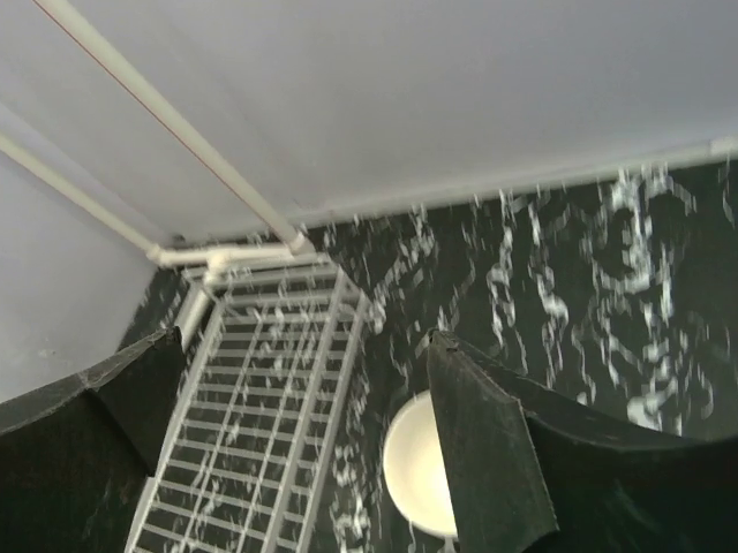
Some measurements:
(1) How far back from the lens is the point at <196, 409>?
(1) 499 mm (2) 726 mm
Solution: (2)
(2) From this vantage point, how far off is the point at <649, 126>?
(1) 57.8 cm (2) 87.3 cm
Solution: (1)
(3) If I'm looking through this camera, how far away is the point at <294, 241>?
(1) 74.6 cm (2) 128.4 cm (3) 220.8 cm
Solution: (1)
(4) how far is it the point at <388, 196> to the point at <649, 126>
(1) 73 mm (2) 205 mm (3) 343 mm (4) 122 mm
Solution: (3)
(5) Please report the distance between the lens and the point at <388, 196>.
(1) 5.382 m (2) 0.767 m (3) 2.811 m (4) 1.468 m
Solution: (2)
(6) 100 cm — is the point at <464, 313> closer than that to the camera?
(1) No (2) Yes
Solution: (2)
